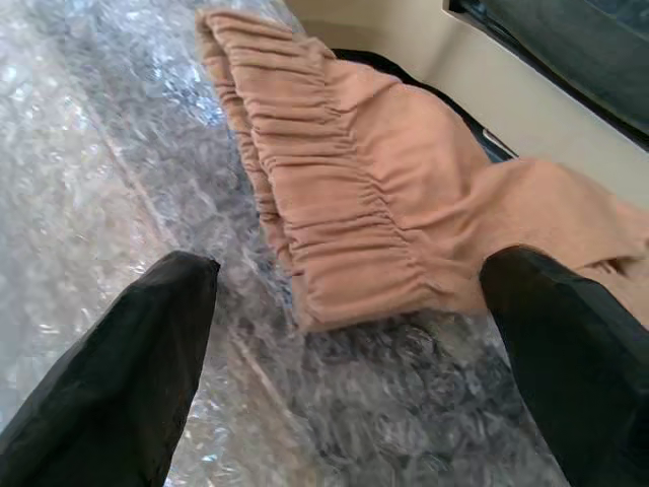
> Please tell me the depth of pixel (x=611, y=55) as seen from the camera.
31.8 centimeters
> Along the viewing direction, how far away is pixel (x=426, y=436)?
9.5 centimeters
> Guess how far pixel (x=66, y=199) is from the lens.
11.6 centimeters
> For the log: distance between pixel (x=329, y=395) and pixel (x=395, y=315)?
2.4 centimeters
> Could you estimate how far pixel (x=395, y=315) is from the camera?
9.4 centimeters
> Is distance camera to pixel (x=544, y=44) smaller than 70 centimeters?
yes
